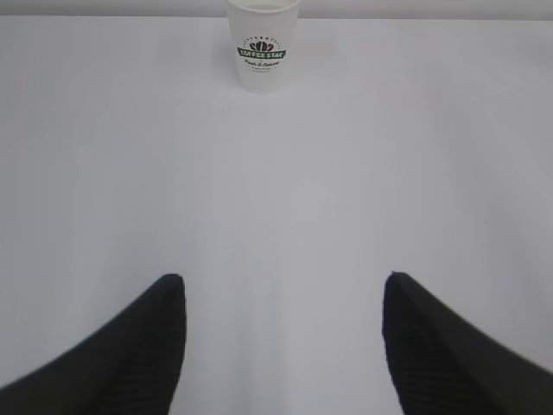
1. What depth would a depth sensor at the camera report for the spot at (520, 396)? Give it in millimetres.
64
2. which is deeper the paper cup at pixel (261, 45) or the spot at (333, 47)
spot at (333, 47)
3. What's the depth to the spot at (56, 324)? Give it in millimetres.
340
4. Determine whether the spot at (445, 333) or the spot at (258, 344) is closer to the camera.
spot at (445, 333)
